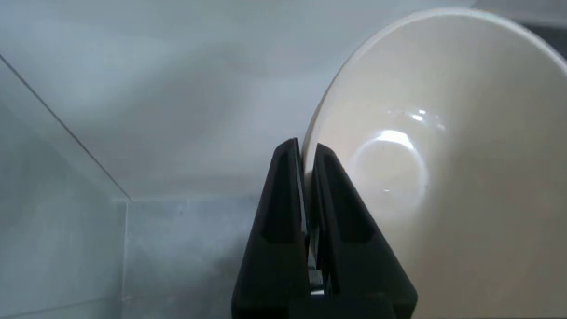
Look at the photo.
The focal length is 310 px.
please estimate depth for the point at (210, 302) approx. 27.9in
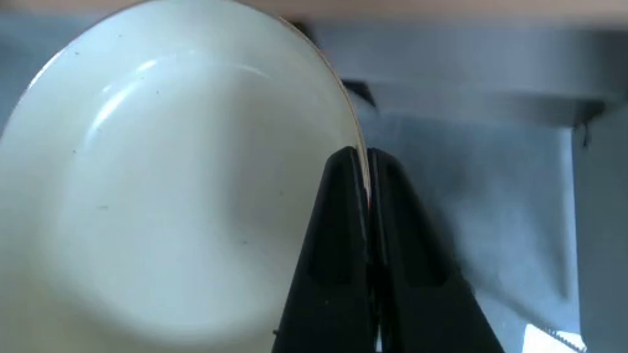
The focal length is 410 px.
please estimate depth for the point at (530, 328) approx. 33.9in
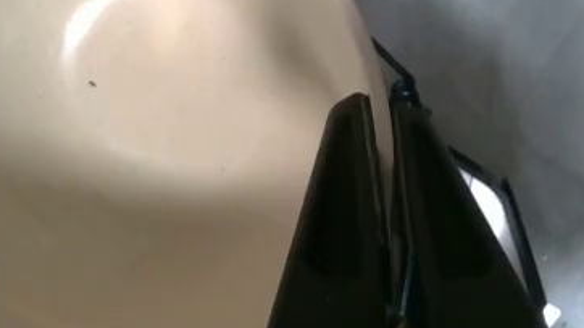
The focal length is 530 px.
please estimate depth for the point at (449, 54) approx. 24.4in
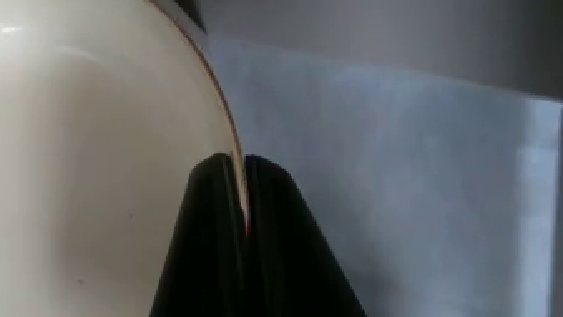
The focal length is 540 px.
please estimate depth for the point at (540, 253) approx. 26.6in
